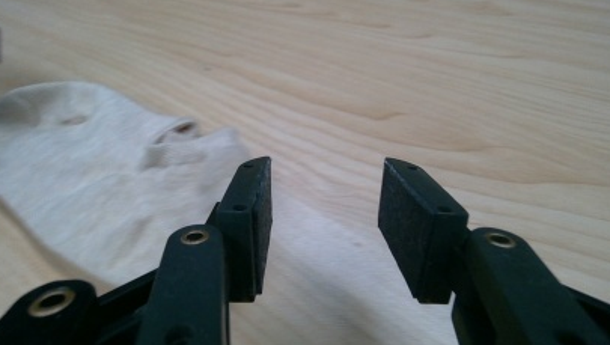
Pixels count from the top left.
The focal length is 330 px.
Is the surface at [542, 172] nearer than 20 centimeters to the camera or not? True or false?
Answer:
True
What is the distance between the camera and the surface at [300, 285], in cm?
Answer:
Somewhere near 13.0 centimeters.
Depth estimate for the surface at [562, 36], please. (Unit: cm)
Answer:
About 24.1 centimeters from the camera.
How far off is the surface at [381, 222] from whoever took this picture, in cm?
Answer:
The depth is 10.2 centimeters.
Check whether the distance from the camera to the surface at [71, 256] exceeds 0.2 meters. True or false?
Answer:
False
